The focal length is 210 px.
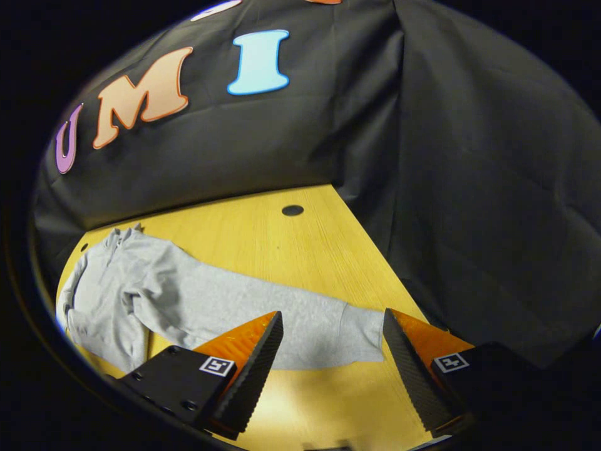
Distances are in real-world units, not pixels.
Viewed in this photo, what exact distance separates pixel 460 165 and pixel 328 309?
1.768 ft

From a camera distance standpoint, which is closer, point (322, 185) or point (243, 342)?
point (243, 342)

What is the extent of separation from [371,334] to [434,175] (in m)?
0.552

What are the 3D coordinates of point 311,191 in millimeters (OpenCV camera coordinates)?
(31, -114, 602)

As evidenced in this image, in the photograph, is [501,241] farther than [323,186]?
No

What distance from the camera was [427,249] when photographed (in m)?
0.612

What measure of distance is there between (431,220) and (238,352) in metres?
0.677

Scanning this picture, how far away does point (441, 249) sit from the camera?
54.8 centimetres

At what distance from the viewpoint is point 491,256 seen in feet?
1.186

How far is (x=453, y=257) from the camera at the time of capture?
0.497 m

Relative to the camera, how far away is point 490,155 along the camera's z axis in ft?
1.007

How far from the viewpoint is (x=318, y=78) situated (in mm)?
450

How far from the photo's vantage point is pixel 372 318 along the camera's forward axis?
236mm

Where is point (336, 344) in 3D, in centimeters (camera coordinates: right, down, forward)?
(3.9, 16.8, 21.0)

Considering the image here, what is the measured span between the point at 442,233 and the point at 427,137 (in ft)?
1.167

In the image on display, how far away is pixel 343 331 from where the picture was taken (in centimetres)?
22.4

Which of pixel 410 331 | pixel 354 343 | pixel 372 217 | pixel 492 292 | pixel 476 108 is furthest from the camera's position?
pixel 372 217

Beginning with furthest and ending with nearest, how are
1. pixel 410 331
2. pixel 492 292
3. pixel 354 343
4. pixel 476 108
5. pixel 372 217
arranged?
pixel 372 217
pixel 492 292
pixel 476 108
pixel 354 343
pixel 410 331

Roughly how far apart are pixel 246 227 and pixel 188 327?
27.8 cm

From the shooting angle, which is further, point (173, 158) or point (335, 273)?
point (173, 158)

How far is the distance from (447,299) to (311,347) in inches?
24.04

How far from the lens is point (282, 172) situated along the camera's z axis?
58.1cm

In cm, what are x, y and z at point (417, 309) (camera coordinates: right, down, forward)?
(16.8, 14.1, 24.0)
